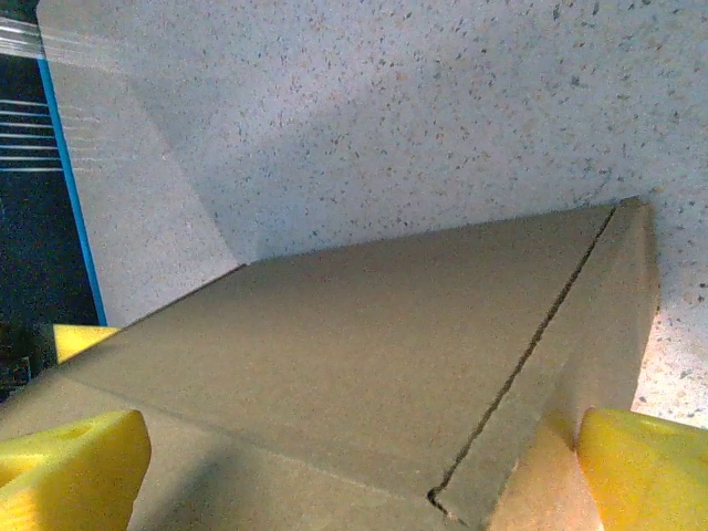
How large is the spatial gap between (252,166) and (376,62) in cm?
14.4

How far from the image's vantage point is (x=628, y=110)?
177 mm

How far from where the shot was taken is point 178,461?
4.19 inches

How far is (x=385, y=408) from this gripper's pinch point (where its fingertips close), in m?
0.008

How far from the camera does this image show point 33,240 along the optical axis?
69.3cm

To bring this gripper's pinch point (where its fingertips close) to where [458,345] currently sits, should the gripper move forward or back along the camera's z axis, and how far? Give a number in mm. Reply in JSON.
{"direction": "forward", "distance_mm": 20}

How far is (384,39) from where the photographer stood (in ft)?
0.823

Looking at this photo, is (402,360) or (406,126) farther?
(406,126)

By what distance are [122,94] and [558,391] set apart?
1.867 feet

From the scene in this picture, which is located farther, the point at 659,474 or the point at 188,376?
the point at 188,376

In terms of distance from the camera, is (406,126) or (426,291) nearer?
(426,291)

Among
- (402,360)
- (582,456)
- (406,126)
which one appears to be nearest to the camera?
(582,456)

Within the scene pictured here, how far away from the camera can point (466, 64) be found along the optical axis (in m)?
0.221

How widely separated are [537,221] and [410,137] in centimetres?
9.1

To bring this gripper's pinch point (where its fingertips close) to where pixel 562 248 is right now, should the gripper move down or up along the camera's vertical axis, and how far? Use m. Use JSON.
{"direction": "up", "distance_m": 0.042}

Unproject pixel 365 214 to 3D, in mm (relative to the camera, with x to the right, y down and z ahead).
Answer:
(6, -36, 283)

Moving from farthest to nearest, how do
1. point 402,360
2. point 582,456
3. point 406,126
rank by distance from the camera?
point 406,126
point 402,360
point 582,456

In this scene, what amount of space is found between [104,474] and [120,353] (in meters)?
0.170

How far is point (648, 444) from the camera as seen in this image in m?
0.072

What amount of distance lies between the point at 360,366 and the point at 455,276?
0.063m

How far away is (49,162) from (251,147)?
22.59 inches

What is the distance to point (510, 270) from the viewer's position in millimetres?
151

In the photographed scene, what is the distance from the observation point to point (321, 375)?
123 millimetres

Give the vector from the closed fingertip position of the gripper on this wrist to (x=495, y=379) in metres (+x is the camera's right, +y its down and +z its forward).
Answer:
(0.029, -0.011, 0.001)

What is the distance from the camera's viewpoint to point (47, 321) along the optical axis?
0.691 metres

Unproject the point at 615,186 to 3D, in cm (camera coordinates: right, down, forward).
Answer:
(11.2, -3.6, 18.5)

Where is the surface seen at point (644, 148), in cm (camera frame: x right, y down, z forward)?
(11.9, -5.0, 17.6)
